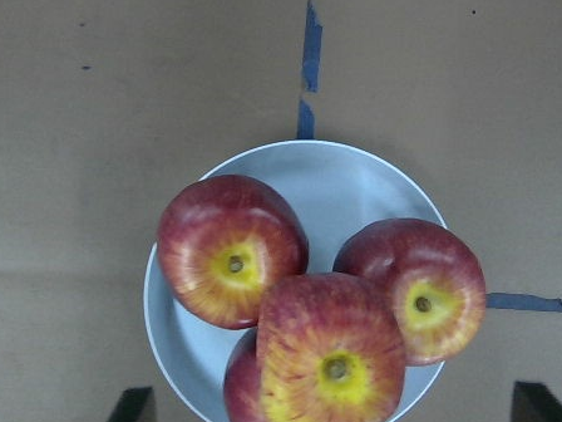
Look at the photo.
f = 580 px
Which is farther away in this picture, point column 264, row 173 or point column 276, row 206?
Point column 264, row 173.
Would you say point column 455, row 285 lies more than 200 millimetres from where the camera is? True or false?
True.
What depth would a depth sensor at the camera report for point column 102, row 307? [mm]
345 millimetres.
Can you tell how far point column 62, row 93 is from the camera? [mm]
326 millimetres.
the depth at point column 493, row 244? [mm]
355 millimetres.
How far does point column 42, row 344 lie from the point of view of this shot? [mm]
346 millimetres.
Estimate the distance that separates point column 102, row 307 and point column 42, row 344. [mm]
41 millimetres.
